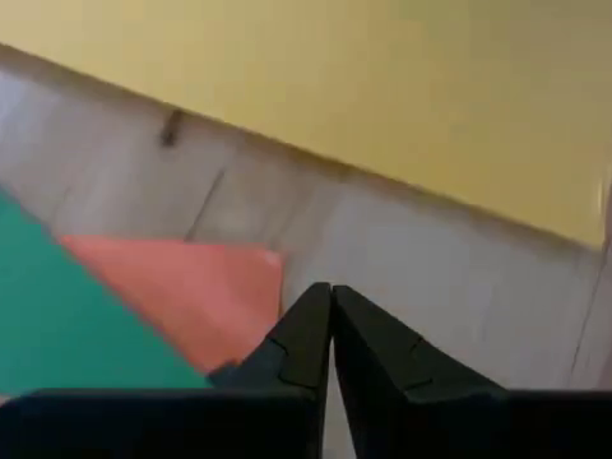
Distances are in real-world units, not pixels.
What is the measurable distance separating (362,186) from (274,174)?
32mm

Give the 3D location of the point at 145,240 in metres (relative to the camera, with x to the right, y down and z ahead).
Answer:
(-0.057, 0.004, 0.143)

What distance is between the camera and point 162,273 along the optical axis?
138 millimetres

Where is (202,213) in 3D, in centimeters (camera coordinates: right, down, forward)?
(-3.7, -0.6, 14.7)

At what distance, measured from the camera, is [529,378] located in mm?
128

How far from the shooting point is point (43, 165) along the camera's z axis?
152mm

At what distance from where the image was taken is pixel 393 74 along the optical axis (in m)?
0.151

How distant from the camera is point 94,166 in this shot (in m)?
0.152

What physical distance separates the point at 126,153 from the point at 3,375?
0.283ft

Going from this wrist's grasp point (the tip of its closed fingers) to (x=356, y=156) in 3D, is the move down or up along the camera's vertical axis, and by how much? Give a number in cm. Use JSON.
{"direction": "up", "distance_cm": 4.5}

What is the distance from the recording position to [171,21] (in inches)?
6.33

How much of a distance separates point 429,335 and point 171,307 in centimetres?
8.4

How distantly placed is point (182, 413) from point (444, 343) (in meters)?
0.113

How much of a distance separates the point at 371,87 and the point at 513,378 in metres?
0.107

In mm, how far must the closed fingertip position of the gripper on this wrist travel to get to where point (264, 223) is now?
47

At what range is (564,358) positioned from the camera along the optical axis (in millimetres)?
129

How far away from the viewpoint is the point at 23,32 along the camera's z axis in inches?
6.40

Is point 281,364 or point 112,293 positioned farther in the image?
point 112,293

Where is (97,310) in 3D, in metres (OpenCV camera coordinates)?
(-0.070, 0.027, 0.135)

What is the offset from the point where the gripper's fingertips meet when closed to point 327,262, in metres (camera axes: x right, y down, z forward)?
(0.002, -0.009, 0.031)

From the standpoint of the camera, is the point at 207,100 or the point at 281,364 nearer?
the point at 281,364

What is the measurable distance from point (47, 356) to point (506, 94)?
180mm

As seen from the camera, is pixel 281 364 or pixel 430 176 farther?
pixel 430 176

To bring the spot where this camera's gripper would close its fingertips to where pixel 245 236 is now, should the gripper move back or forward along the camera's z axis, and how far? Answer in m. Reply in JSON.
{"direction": "forward", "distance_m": 0.035}

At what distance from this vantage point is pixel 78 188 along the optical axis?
0.150m
